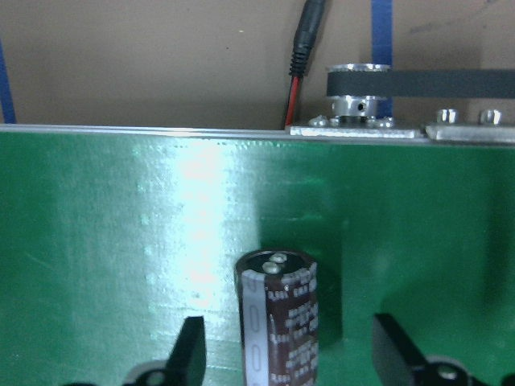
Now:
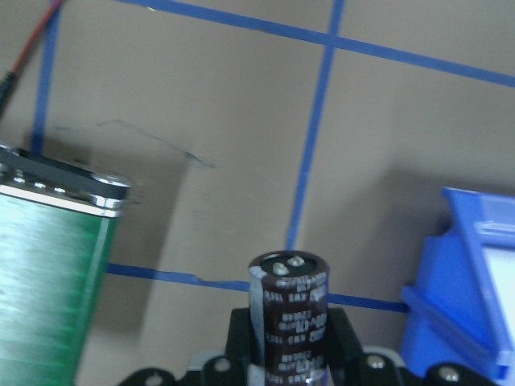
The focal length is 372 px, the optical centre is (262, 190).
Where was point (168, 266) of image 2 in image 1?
out of view
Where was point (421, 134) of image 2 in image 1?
out of view
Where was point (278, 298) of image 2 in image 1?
moved
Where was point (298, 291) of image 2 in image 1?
moved
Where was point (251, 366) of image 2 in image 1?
on the gripper
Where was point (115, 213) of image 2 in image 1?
out of view
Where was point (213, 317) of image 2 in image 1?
out of view
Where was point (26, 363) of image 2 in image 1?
out of view
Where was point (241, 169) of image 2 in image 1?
out of view
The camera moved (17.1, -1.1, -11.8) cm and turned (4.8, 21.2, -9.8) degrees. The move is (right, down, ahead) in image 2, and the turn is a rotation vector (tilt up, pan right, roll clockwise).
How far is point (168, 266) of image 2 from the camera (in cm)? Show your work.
In image 1: out of view, so can't triangulate
Depth ~ 34.8 cm
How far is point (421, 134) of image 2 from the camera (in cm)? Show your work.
In image 1: out of view, so can't triangulate
Depth ~ 35.6 cm
